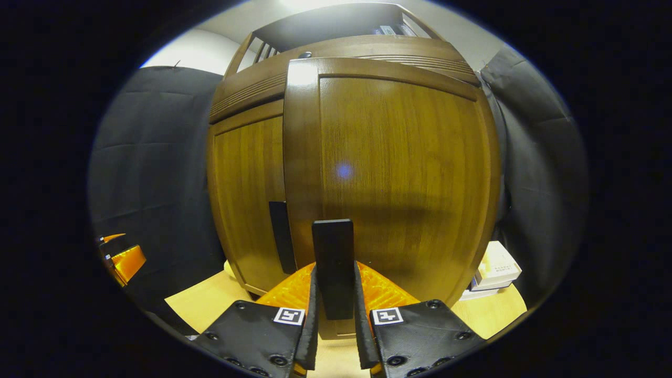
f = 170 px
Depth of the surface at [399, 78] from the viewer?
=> About 4.8 in.
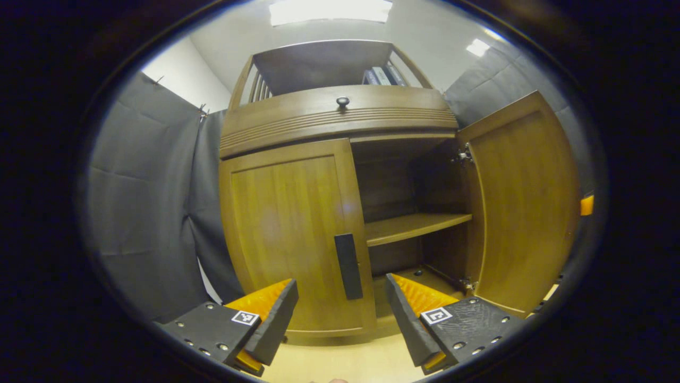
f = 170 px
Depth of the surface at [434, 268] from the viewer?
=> About 21.4 in.
